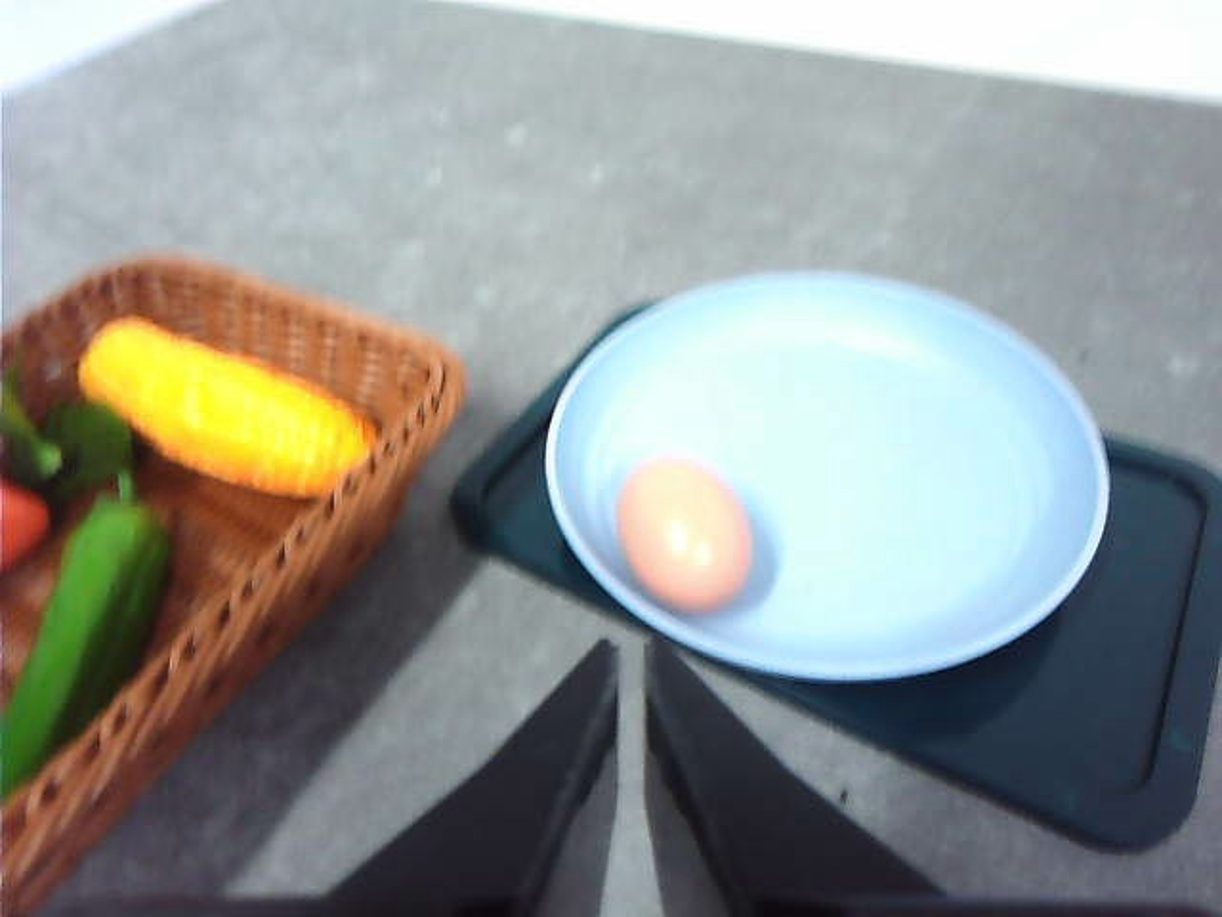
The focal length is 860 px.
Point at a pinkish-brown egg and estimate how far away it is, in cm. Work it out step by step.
Position in the image: (684, 526)
Endpoints: (650, 463), (721, 605)
Span in pixels = √((721 − 650)² + (605 − 463)²) = 159 px
Real span ≈ 5.4 cm
Depth = focal length × real span ÷ span in pixels = 860 × 5.4 ÷ 159 = 29.2 cm
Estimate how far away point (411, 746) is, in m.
0.279
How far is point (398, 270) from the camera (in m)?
0.480
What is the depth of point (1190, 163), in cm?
50.8
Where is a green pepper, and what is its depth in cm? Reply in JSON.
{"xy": [100, 616], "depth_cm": 26.9}
